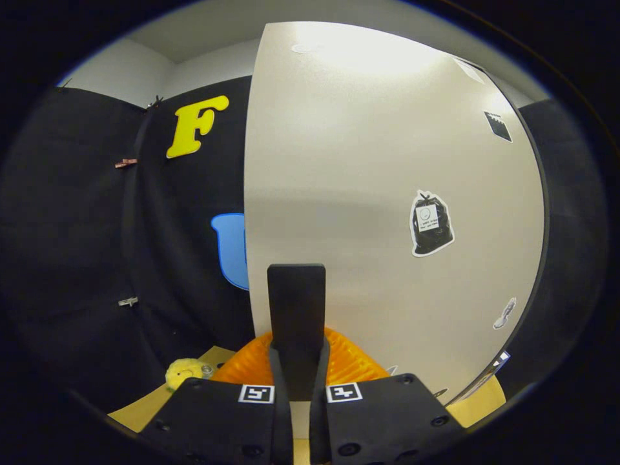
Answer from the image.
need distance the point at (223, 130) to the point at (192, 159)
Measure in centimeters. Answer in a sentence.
The point at (192, 159) lies at a distance from the point at (223, 130) of about 16.9cm.
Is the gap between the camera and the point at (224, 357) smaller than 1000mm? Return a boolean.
True
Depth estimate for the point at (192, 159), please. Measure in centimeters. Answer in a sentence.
The range from the camera to the point at (192, 159) is 66.8cm.
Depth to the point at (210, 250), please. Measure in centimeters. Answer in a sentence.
The camera sees the point at (210, 250) at a depth of 66.4cm.
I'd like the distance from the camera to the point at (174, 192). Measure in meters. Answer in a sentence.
The point at (174, 192) is at a depth of 0.675m.
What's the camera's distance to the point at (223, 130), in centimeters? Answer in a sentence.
Measured from the camera, the point at (223, 130) is 65.5cm away.
